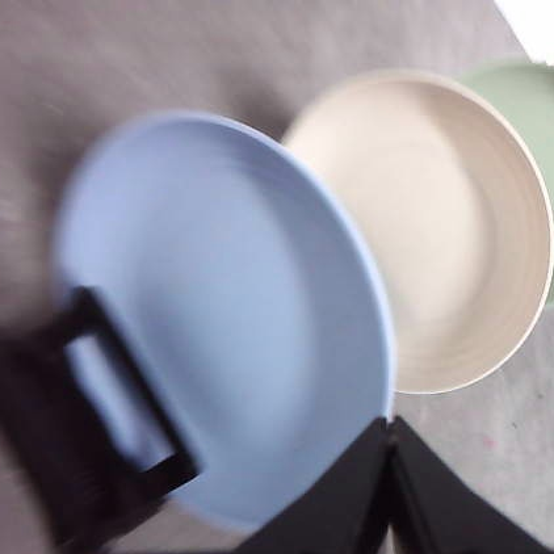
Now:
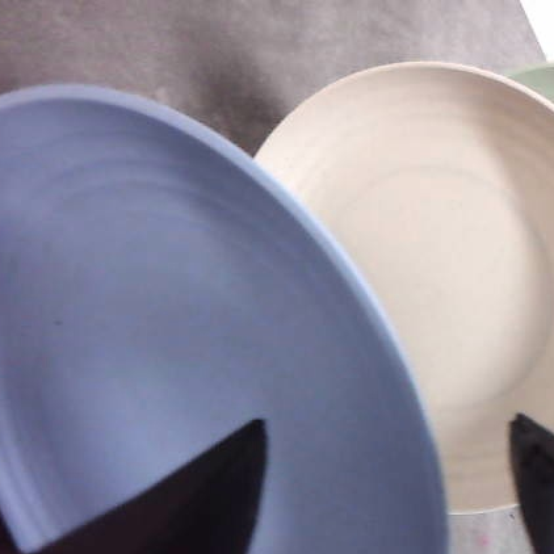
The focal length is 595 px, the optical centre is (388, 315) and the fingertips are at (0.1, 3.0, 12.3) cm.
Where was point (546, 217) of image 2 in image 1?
[483, 170]
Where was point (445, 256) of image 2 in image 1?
[418, 207]
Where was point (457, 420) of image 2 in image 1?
[442, 328]
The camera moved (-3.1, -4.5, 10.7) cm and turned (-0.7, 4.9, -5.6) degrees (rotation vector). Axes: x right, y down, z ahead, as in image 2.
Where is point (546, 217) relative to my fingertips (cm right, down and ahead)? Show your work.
Match in image 1: (483, 170)
Lens distortion: small
With the camera's turn undone = (483, 170) rotated by (0.7, -4.9, 5.6) degrees = (446, 171)
Disparity in x = 446 − 546 = -100 px
Pixels from centre = 446 − 388 = 58 px
Depth = (focal length × move right − pixels from centre × move ahead) ÷ disparity = (595 × (-3.1) − 58 × 10.7) ÷ (-100) = (-1844.5 − 620.6) ÷ (-100) = -2465.1 ÷ (-100) = 24.7 cm
Right of the camera = (x − centre x) × depth ÷ focal length = (546 − 388) × 24.7 ÷ 595 = 6.6 cm
Down from the camera = (y − centre y) × depth ÷ focal length = (217 − 315) × 24.7 ÷ 595 = -4.1 cm
From the fingertips = (right, down, depth) − fingertips = (6.6, -4.1, 24.7) − (0.1, 3.0, 12.3) = (6.5, -7.1, 12.4) cm
Between the fingers? no
